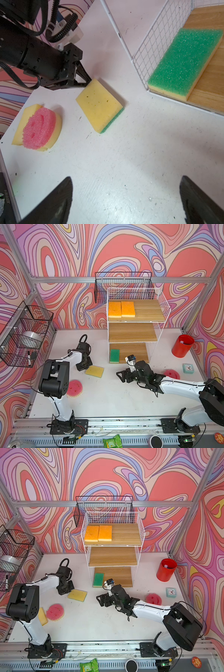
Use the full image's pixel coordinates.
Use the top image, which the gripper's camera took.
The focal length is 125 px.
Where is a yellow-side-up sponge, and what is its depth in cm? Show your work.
Position in the image: (99, 102)
Opposite edges: (86, 117), (110, 93)
Span in the image = sqrt((110 - 86)^2 + (117 - 93)^2) = 34 px
Real span ≈ 7.1 cm
Distance = focal length * real span / span in the image = 125 * 7.1 / 34 = 26.1 cm
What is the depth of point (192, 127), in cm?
18.7
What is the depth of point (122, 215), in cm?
18.4
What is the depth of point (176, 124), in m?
0.199
